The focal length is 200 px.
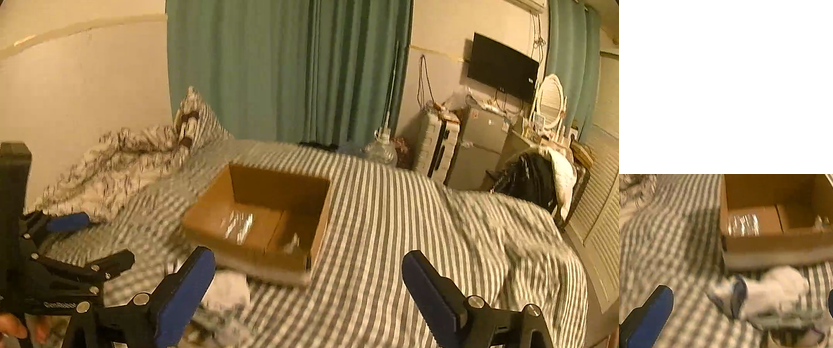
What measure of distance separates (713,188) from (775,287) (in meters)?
0.367

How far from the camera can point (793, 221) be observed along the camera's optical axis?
414mm

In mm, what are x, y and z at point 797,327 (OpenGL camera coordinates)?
(96, -96, -250)

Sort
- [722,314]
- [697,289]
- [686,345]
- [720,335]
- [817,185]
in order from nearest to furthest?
[686,345] < [720,335] < [722,314] < [697,289] < [817,185]

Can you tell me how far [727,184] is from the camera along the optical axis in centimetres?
40.1

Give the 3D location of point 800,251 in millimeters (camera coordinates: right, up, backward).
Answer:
(121, 14, -302)

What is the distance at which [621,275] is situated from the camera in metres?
0.375

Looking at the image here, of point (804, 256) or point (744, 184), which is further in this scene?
point (744, 184)

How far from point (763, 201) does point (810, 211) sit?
0.383ft

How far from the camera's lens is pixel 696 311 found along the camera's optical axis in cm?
26.1

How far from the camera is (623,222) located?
423 mm

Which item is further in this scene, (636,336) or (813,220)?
(813,220)

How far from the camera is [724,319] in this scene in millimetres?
268

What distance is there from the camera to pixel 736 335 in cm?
24.9

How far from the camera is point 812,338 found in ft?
0.772

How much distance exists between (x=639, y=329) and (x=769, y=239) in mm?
233

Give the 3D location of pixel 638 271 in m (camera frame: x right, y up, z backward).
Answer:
(-0.157, -0.022, -0.328)

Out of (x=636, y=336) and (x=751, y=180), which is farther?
(x=751, y=180)

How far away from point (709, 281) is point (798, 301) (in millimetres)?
159

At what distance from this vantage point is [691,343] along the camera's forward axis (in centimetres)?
21.6

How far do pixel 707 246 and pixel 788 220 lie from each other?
0.191 m

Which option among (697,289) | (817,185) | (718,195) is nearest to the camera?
(697,289)

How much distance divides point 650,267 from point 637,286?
0.157ft
